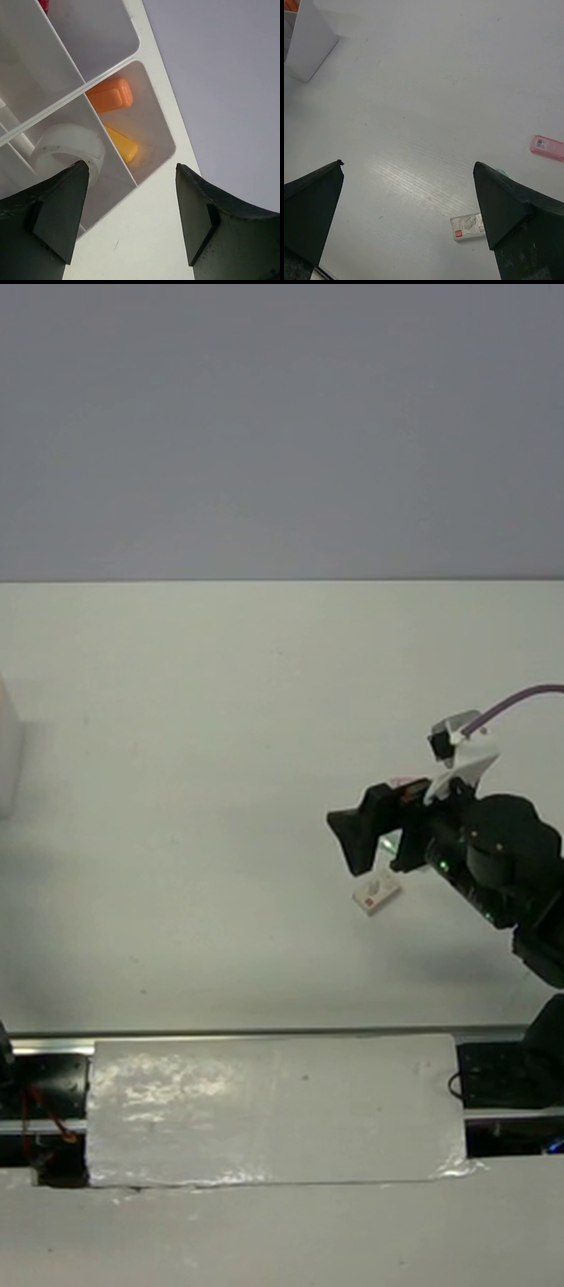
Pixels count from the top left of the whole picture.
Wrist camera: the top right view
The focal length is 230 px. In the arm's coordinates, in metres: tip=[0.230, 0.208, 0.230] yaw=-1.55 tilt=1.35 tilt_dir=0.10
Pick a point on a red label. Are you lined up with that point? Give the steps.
Red label: pixel (458, 233)
Spot straight below the gripper: (457, 214)
Error right in the image ≈ 0.001 m
Error up in the image ≈ -0.026 m
Image right, in the arm's axes = (cos(yaw), sin(yaw)) = (cos(-1.55), sin(-1.55)) = (0.021, -1.000)
Image up, in the arm's axes = (-sin(yaw), cos(yaw)) = (1.000, 0.021)
Move = error right · image right + error up · image up = 0.001 · (0.021, -1.000) + (-0.026) · (1.000, 0.021) = (-0.026, -0.002) m
Goal = tip + move = (0.230, 0.208) + (-0.026, -0.002) = (0.204, 0.206) m
Distance to move = √((-0.026)² + (-0.002)²) = 0.026 m
Lined up (within 0.02 m)? 0.026 ≥ 0.02, so no
